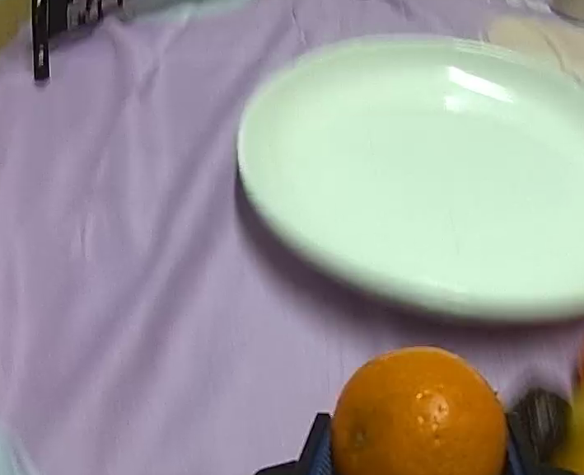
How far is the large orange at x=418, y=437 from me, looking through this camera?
Around 9.1 cm.
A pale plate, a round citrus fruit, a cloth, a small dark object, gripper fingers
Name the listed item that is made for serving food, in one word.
Plate
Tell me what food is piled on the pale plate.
None; the plate is empty.
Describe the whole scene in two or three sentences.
A pale, oval-looking plate with nothing on it rests on a wrinkled purple cloth. An orange is at the bottom of the view, by the gripper, with a small dark object and a bit of something yellow to its right. Part of a black object shows at the top left.
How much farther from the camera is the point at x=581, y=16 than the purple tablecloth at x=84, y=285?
Around 26.1 cm.
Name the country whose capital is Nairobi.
Kenya
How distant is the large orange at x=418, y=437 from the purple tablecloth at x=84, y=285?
Around 20.9 cm.
